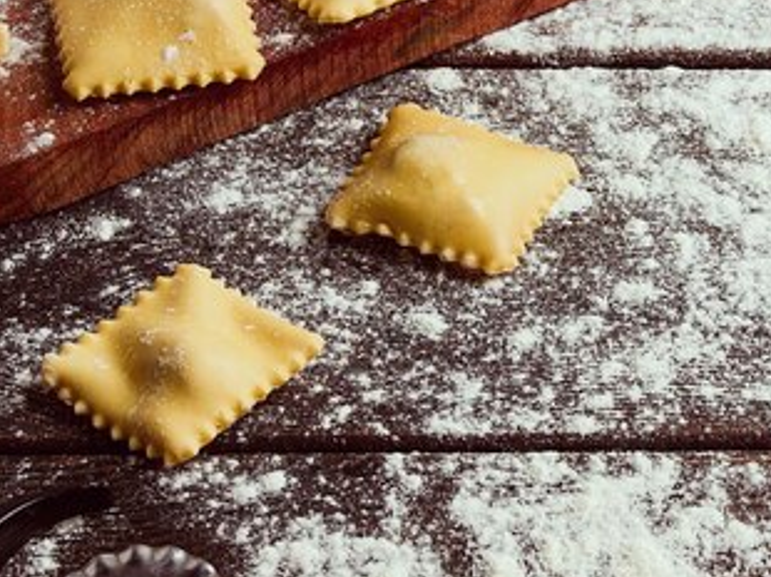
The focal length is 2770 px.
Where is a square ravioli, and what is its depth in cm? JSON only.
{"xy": [180, 364], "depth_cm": 58.1}
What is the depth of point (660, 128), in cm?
66.1
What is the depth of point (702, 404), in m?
0.591
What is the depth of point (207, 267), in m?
0.620
